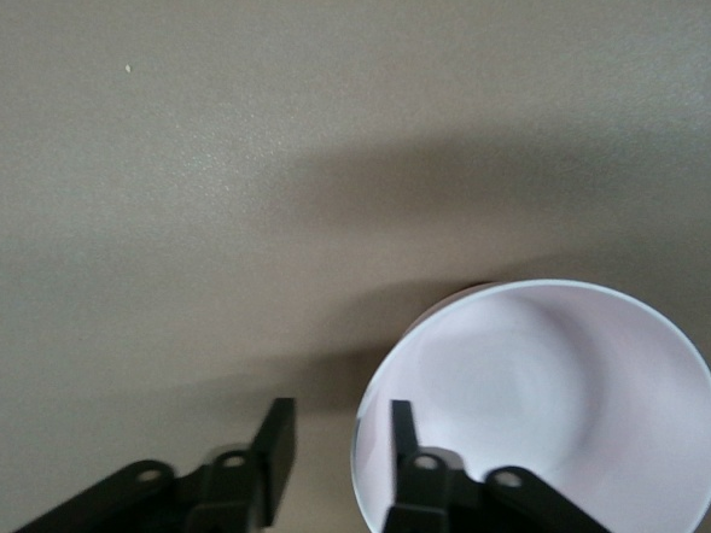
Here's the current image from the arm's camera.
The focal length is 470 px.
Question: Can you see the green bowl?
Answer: No.

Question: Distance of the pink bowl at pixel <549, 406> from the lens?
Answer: Depth: 7.4 inches.

